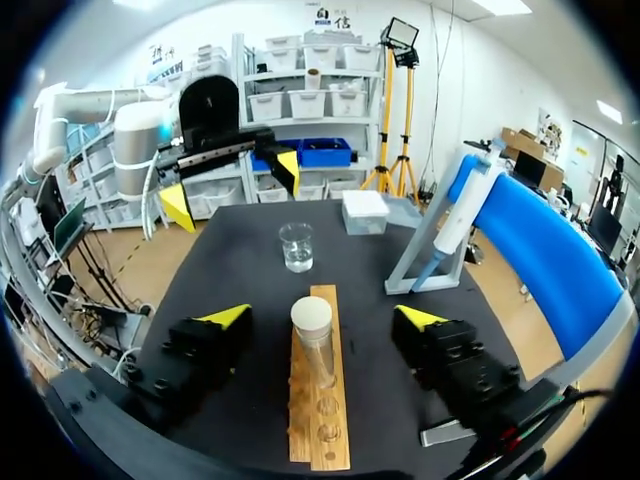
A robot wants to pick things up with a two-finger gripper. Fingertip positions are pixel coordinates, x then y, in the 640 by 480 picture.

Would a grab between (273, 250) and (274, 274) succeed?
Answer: No

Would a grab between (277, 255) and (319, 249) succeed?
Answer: Yes

